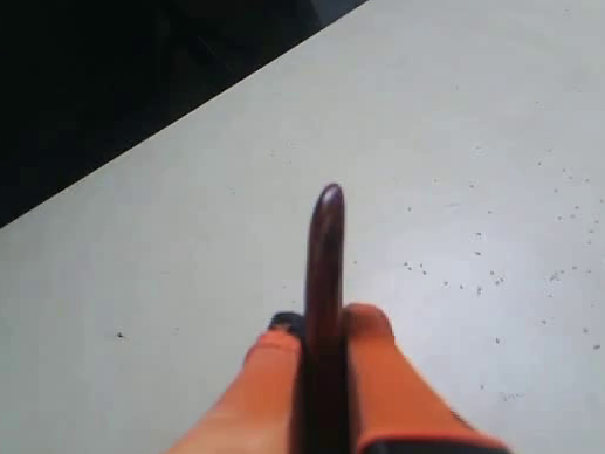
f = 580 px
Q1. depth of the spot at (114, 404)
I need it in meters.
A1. Approx. 0.354 meters

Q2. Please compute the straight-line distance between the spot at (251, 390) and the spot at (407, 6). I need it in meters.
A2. Approx. 0.518 meters

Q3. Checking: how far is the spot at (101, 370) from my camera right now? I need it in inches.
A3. Approx. 14.9 inches

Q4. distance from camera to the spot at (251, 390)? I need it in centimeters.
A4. Approx. 8.8 centimeters

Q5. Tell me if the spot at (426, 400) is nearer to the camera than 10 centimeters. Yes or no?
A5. Yes

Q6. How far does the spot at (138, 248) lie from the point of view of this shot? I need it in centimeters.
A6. Approx. 44.7 centimeters

